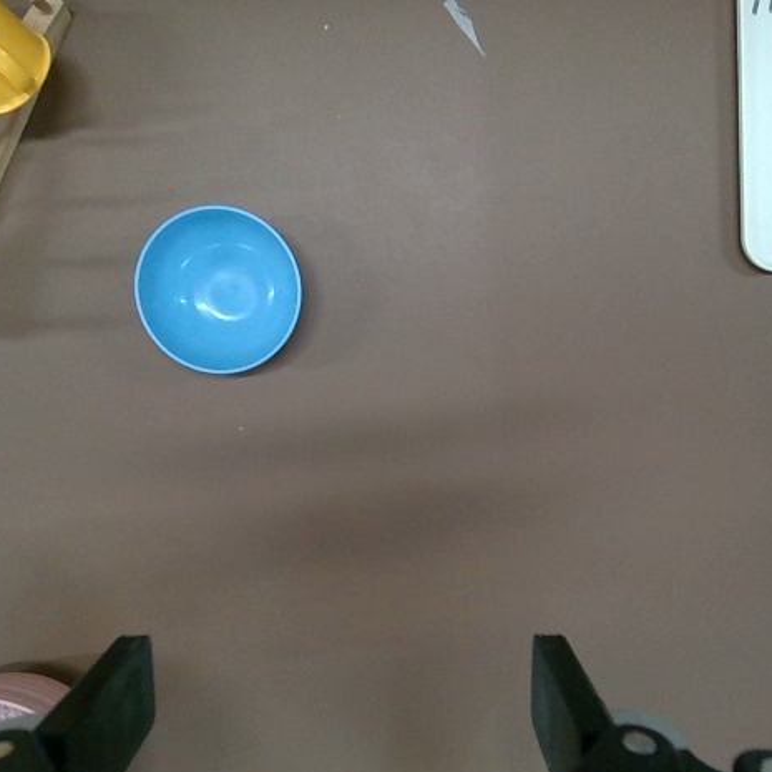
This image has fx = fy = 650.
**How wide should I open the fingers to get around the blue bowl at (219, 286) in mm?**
Approximately 134 mm

